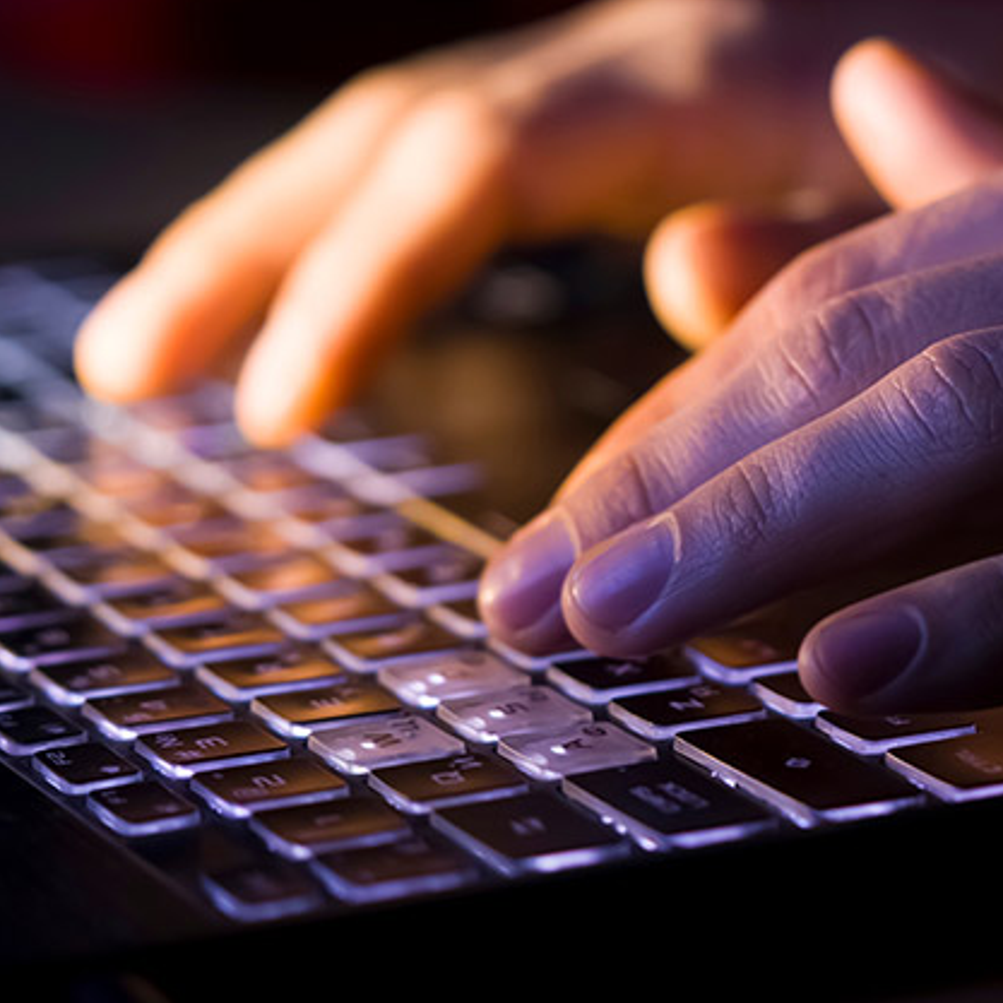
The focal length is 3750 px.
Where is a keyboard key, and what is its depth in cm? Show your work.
Location: (797, 770)
Edge pixels: (681, 737), (917, 802)
Size in the image = √((917 - 681)² + (802 - 737)²) = 245 px
Actual size ≈ 2.6 cm
Depth = focal length · actual size / size in the image = 3750 · 2.6 / 245 = 39.8 cm
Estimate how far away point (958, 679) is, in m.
0.41
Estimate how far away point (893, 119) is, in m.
0.53
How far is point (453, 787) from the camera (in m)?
0.40
